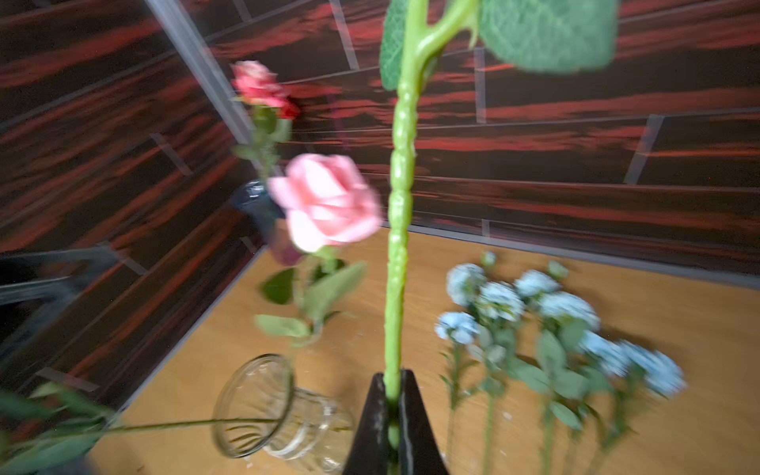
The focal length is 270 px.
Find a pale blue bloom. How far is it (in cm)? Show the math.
Pixel: (465, 278)
Edge pixels: (452, 299), (475, 265)
Apparent span = √((475 − 452)² + (299 − 265)²) = 41 px
Actual span ≈ 7.7 cm
Distance from the camera = focal length × actual span ÷ apparent span = 270 × 7.7 ÷ 41 = 50.7 cm
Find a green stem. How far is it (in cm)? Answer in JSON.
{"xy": [492, 398], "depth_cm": 42.2}
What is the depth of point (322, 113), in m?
0.618
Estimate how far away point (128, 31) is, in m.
0.560
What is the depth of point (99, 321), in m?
0.602
